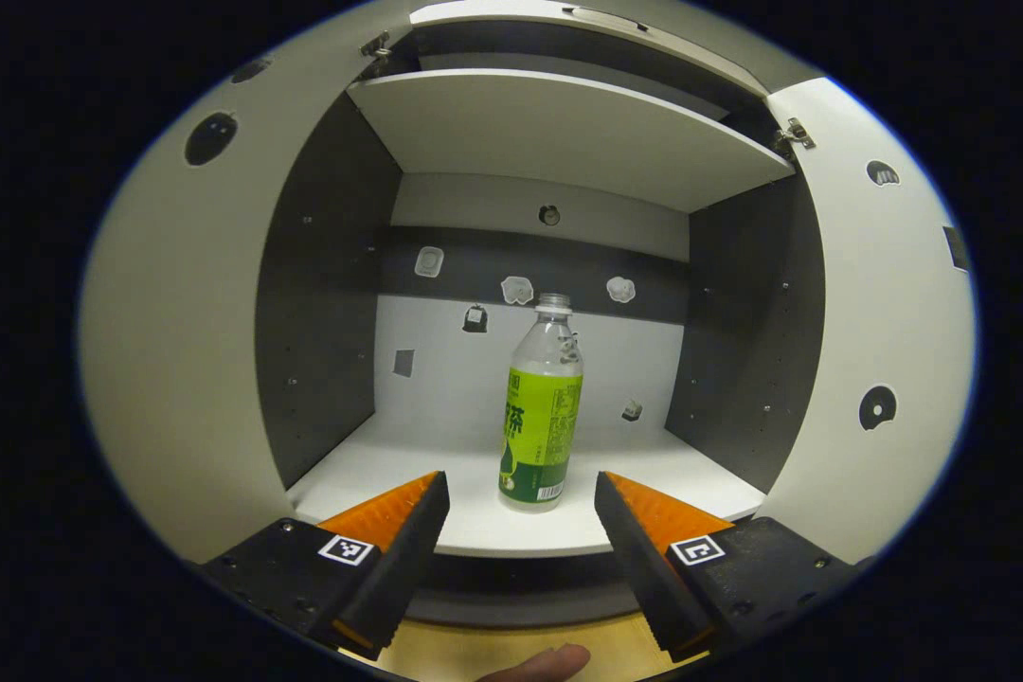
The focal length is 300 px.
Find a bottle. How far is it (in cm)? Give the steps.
Position in the image: (547, 361)
Opposite edges: (507, 398), (578, 407)
Span in the image = sqrt((578 - 507)^2 + (407 - 398)^2) = 72 px
Physical span: about 5.5 cm
Depth = focal length * physical span / span in the image = 300 * 5.5 / 72 = 22.9 cm
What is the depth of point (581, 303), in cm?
42.1
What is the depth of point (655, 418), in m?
0.47
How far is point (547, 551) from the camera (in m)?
0.18
